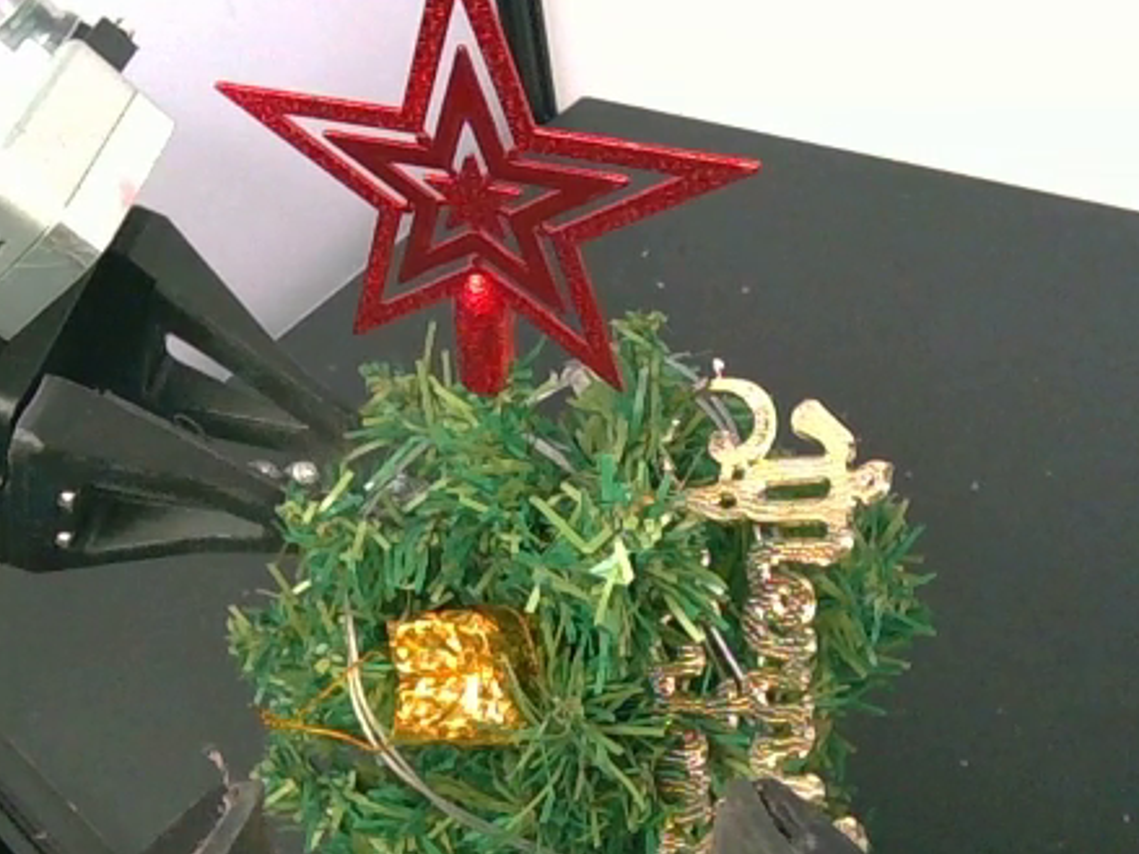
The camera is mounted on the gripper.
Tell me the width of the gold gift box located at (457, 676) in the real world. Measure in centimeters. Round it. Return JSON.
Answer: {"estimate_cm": 4}
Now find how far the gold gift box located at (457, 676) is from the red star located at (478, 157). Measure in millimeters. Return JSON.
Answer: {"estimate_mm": 121}
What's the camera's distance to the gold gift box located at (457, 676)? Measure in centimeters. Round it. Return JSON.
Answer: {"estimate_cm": 24}
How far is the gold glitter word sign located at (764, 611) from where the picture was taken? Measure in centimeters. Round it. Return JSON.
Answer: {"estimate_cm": 22}
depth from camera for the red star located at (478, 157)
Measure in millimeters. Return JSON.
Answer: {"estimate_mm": 171}
